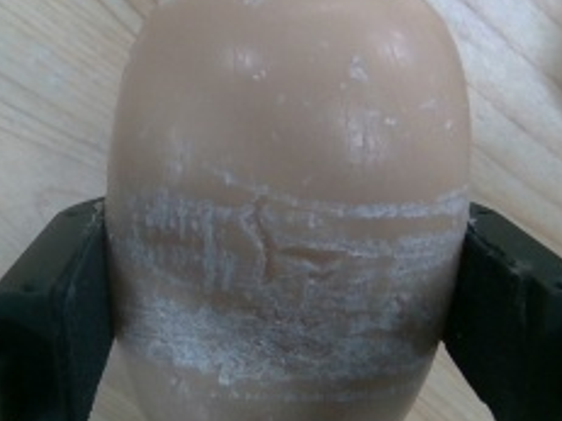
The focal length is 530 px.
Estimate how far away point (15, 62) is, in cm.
11.3
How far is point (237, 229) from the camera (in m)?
0.070
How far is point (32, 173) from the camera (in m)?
0.123
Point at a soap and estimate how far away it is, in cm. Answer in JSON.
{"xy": [288, 164], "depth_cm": 6.7}
